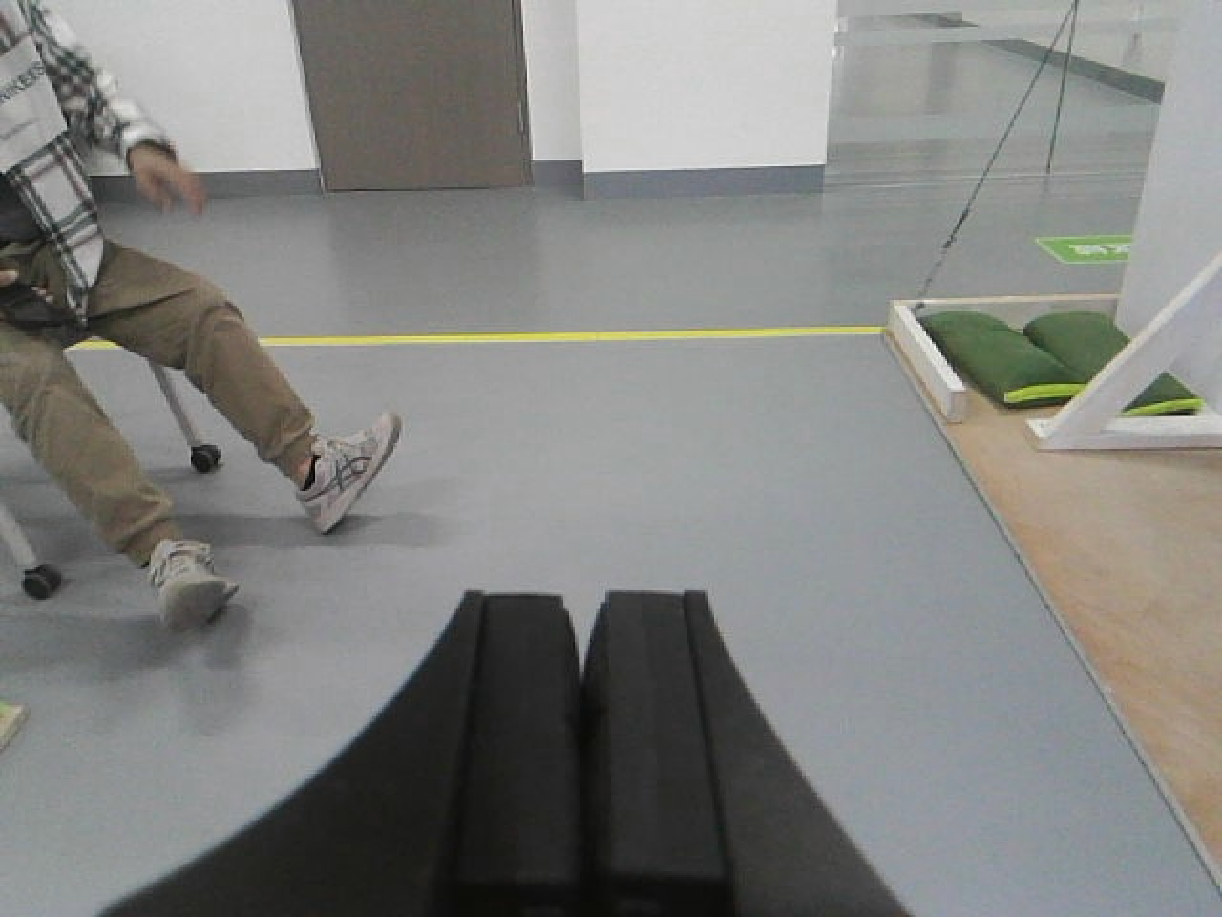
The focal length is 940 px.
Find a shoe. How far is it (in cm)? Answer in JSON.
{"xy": [350, 463], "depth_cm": 173.7}
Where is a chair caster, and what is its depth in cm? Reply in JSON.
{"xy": [205, 457], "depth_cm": 201.3}
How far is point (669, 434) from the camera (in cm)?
206.0
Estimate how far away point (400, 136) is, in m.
4.046
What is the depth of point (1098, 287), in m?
2.738
